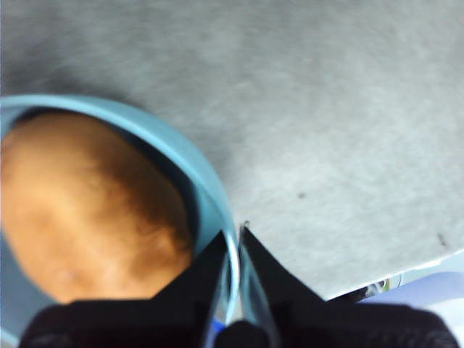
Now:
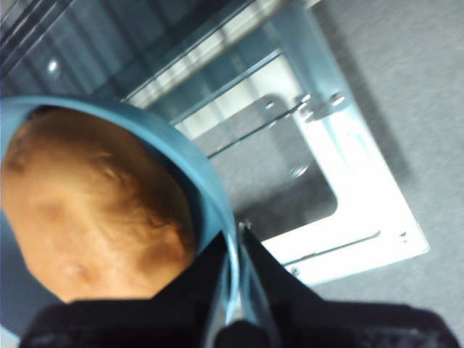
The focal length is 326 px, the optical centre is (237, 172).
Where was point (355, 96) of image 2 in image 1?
out of view
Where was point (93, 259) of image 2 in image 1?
moved
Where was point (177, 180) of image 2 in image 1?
moved
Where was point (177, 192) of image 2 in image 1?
moved
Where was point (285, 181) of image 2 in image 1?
out of view
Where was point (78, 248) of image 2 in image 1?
moved
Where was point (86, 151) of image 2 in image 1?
moved
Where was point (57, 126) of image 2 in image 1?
moved
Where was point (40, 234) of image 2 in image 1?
moved
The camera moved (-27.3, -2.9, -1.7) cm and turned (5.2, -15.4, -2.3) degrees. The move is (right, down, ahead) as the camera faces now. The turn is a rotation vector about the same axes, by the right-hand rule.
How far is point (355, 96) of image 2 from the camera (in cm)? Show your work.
In image 1: out of view, so can't triangulate
Depth ≈ 22.5 cm
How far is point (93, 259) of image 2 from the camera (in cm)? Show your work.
In image 1: it moved, so can't triangulate
Depth ≈ 11.2 cm
